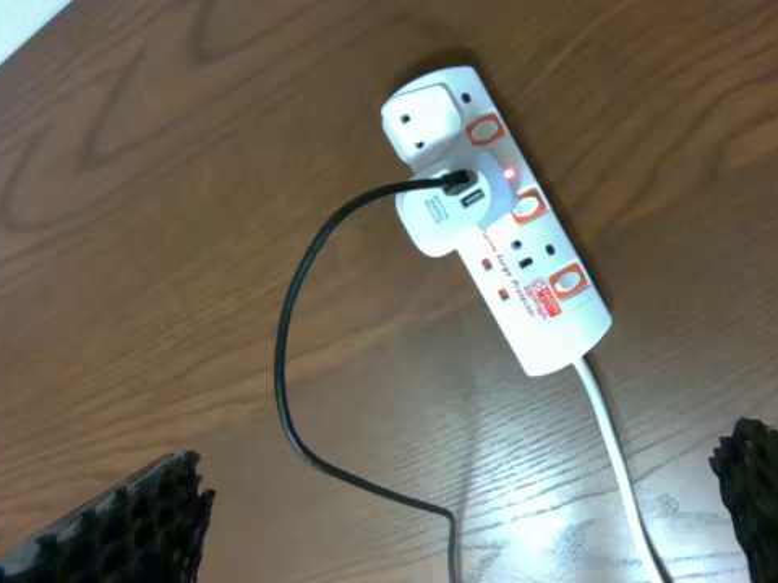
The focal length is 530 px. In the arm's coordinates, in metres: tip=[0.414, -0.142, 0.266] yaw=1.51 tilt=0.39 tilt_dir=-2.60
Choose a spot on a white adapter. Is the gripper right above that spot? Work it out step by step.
White adapter: at (443, 123)
Where the gripper would land: (530, 302)
Error right in the image ≈ -0.056 m
Error up in the image ≈ 0.112 m
Image right, in the arm's axes = (cos(yaw), sin(yaw)) = (cos(1.51), sin(1.51)) = (0.061, 0.998)
Image up, in the arm's axes = (-sin(yaw), cos(yaw)) = (-0.998, 0.061)
Move = error right × image right + error up × image up = -0.056 × (0.061, 0.998) + 0.112 × (-0.998, 0.061) = (-0.115, -0.049) m
New position = tip + move = (0.414, -0.142) + (-0.115, -0.049) = (0.299, -0.191) m
Distance to move = √((-0.115)² + (-0.049)²) = 0.125 m
Lined up (within 0.02 m)? 0.125 ≥ 0.02, so no
